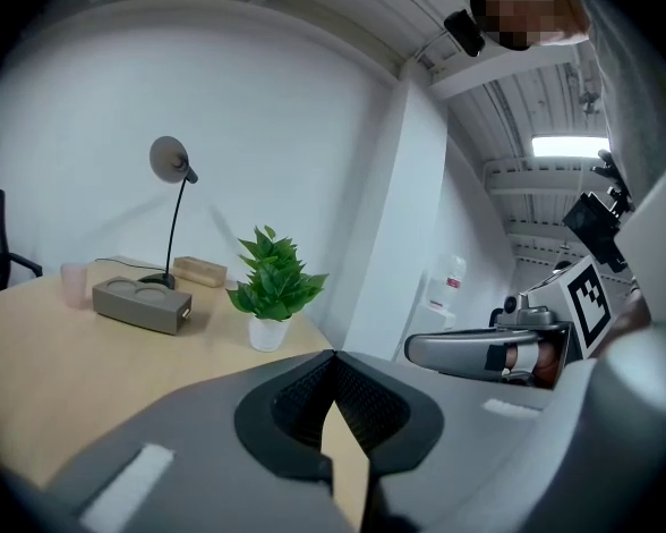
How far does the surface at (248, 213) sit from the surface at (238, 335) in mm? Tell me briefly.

Looks like 632mm.

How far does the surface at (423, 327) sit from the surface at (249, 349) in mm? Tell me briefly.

Looks like 1257mm.

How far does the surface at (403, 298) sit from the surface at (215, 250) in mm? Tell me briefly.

Looks like 1131mm.

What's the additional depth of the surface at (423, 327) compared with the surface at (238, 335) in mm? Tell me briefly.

Estimated 803mm.

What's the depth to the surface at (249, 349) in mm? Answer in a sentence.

The depth is 349mm.

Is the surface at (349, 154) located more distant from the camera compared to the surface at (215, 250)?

yes

